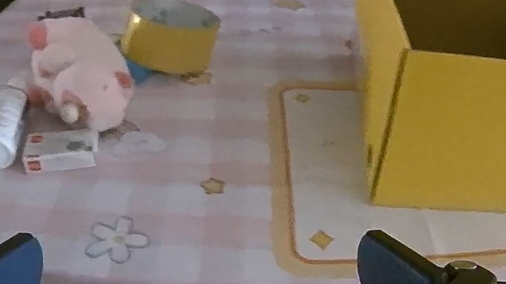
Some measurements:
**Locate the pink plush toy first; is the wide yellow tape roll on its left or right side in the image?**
right

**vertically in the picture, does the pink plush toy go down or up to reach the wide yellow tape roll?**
up

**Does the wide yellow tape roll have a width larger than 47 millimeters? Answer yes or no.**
Yes

